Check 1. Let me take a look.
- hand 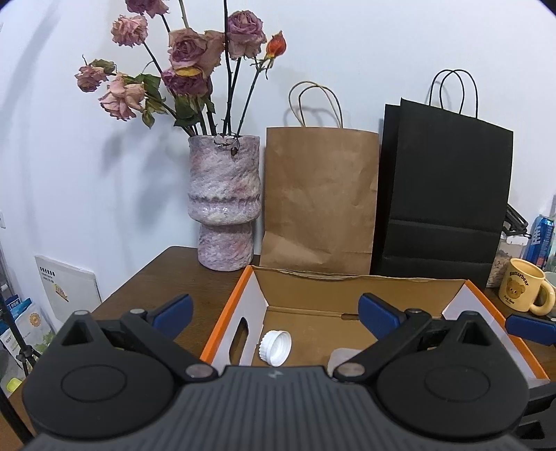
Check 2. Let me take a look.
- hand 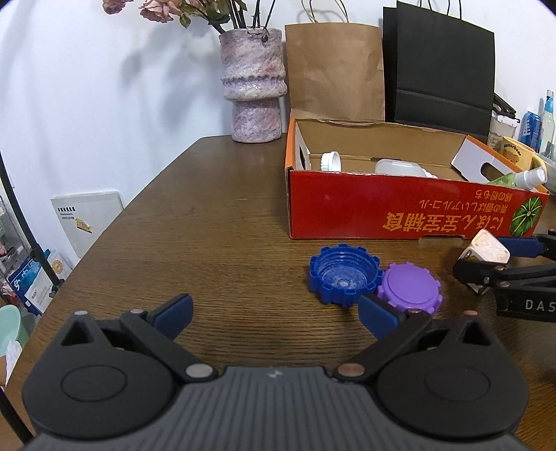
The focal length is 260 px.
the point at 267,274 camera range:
8.4 inches
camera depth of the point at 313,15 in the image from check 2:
16.6 inches
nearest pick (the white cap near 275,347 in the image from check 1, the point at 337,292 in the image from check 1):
the white cap near 275,347 in the image from check 1
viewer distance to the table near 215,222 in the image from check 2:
11.0 inches
